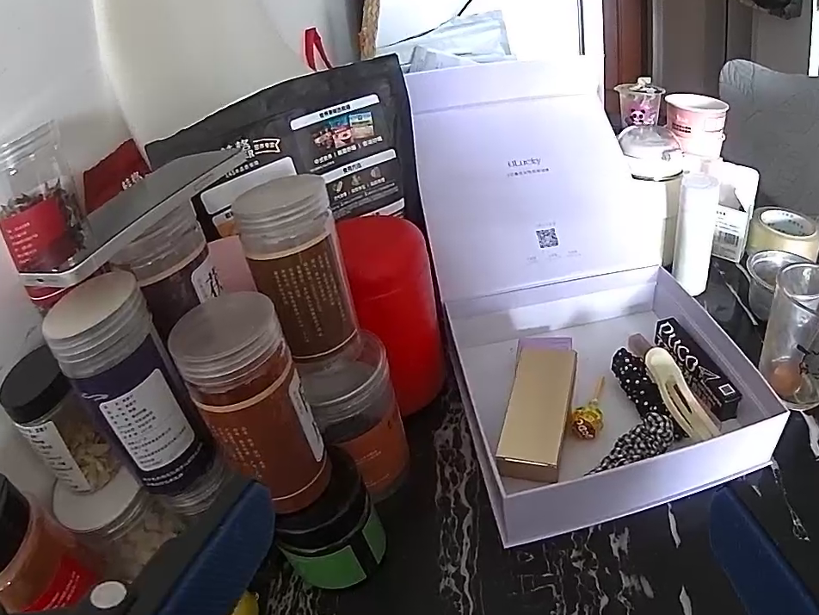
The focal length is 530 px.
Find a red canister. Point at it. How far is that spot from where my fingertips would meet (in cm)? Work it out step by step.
Where the fingertips would meet: at (485, 465), depth ~ 13.1 cm
Red canister: at (385, 255), depth ~ 38.0 cm
Ahead = object depth - fingertip depth = 38.0 - 13.1 = 24.9 cm
Right of the fingertips ~ -7.3 cm
Down from the fingertips ~ -8.8 cm
Distance = sqrt(ahead**2 + right**2 + down**2) = sqrt(24.9**2 + (-7.3)**2 + (-8.8)**2) = 27.4 cm
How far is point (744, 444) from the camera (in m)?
0.344
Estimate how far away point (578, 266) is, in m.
0.502
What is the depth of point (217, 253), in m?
0.307
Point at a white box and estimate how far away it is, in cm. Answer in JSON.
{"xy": [538, 247], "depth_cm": 50.4}
